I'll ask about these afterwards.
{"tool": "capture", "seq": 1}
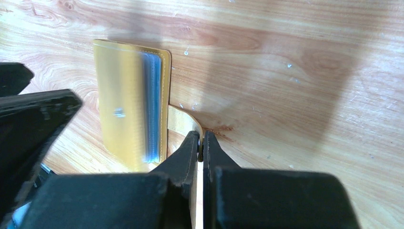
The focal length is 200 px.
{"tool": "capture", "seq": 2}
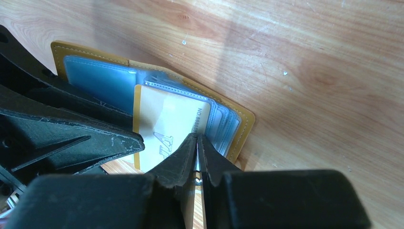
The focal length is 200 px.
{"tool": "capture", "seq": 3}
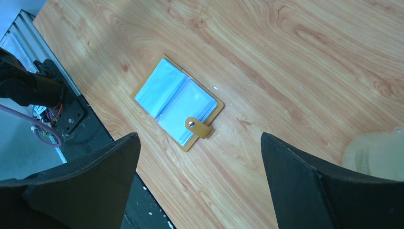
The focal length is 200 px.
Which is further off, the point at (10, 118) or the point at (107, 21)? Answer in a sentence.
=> Between the point at (10, 118) and the point at (107, 21), the greater distance from the camera belongs to the point at (10, 118).
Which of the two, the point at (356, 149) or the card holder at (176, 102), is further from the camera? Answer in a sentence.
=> Of the point at (356, 149) and the card holder at (176, 102), the one farther from the camera is the card holder at (176, 102).
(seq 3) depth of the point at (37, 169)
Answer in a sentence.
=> The distance between the lens and the point at (37, 169) is 46.5 cm.
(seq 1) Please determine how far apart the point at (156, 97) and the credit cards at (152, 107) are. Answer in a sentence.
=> distance from the point at (156, 97) to the credit cards at (152, 107) is roughly 0.8 cm
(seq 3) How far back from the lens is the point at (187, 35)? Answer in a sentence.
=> The distance from the camera to the point at (187, 35) is 37.0 cm.
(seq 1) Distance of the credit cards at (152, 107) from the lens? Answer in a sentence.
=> The estimated depth of the credit cards at (152, 107) from the camera is 15.9 cm.
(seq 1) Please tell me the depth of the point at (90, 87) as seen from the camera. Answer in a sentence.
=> The scene depth at the point at (90, 87) is 22.0 cm.
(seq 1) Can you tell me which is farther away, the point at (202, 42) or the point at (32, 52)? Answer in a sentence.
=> When the point at (202, 42) and the point at (32, 52) are compared by camera distance, the farther is the point at (32, 52).
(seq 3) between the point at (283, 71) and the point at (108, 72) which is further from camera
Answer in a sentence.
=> Checking the point at (283, 71) against the point at (108, 72), the farther from the camera turns out to be the point at (108, 72).
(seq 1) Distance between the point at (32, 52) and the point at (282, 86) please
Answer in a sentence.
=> The vector from the point at (32, 52) to the point at (282, 86) has a length of 31.7 cm.
